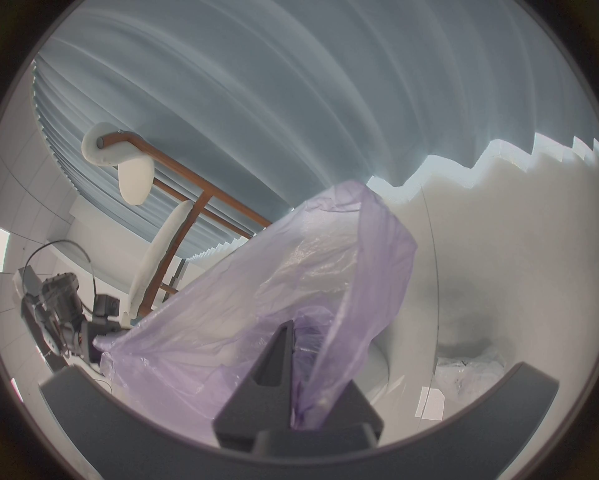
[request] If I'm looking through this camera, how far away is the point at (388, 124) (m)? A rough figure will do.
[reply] Roughly 0.27 m from the viewpoint.
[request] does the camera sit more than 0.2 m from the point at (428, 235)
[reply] Yes.
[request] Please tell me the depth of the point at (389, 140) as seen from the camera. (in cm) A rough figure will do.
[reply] Looks like 31 cm.
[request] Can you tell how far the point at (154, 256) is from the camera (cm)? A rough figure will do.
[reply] 29 cm or so.
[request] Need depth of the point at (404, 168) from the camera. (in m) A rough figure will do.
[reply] 0.36 m.
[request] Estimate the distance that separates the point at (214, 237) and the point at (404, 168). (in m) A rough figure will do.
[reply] Just about 1.22 m.
